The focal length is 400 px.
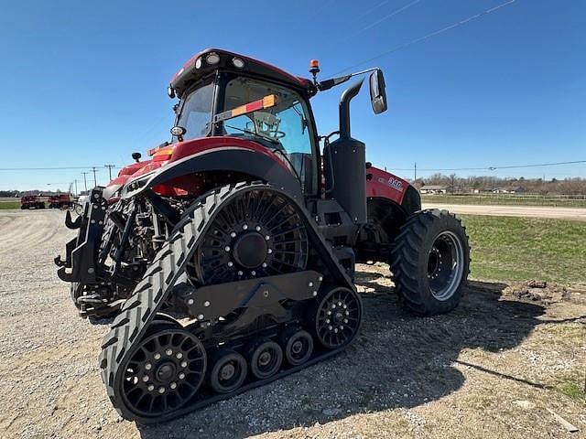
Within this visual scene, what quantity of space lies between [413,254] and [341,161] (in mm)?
1392

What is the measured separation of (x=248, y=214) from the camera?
10.6 ft

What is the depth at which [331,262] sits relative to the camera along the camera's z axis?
3711 millimetres

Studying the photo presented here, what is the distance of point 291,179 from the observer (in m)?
3.61

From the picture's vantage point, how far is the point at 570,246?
33.9 ft

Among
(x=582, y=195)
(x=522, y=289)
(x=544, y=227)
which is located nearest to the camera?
(x=522, y=289)

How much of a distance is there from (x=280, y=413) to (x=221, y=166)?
1.87 m

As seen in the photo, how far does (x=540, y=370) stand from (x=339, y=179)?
2.59m

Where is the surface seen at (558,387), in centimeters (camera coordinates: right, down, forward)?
(208, 132, 315)

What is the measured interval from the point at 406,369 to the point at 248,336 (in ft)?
4.64

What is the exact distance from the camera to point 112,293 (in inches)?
163

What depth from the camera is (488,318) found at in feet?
15.9

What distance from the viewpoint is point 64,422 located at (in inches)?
110

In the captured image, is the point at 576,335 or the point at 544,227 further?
the point at 544,227

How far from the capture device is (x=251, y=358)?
312cm

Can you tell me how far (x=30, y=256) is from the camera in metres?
10.7

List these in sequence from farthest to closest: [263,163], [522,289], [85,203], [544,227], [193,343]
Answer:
[544,227]
[522,289]
[85,203]
[263,163]
[193,343]

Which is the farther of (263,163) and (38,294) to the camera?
(38,294)

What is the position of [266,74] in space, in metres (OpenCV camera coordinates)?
(-0.26, -1.43, 3.97)

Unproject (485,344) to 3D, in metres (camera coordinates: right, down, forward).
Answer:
(1.95, 1.26, 4.07)

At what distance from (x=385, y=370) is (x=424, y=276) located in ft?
5.25

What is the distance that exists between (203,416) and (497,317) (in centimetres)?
373

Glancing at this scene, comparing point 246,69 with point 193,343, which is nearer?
point 193,343
